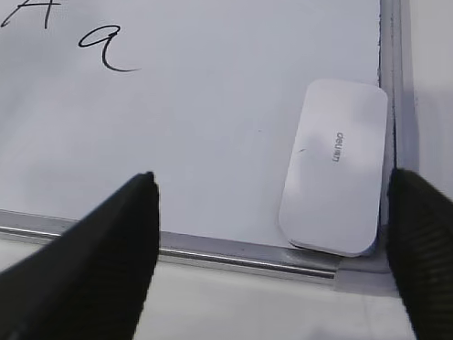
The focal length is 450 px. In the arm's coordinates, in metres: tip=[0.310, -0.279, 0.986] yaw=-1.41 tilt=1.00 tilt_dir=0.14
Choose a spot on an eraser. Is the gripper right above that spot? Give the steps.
Eraser: pixel (337, 165)
Where the gripper would land: (257, 313)
Error right in the picture ≈ 0.053 m
Error up in the picture ≈ 0.086 m
Picture right, in the arm's axes = (cos(yaw), sin(yaw)) = (cos(-1.41), sin(-1.41)) = (0.160, -0.987)
Picture up, in the arm's axes = (-sin(yaw), cos(yaw)) = (0.987, 0.160)
Move = error right × picture right + error up × picture up = 0.053 × (0.160, -0.987) + 0.086 × (0.987, 0.160) = (0.093, -0.039) m
Target = tip + move = (0.310, -0.279) + (0.093, -0.039) = (0.403, -0.318) m
Distance to move = √(0.093² + (-0.039)²) = 0.101 m
Lined up (within 0.02 m)? 0.101 ≥ 0.02, so no
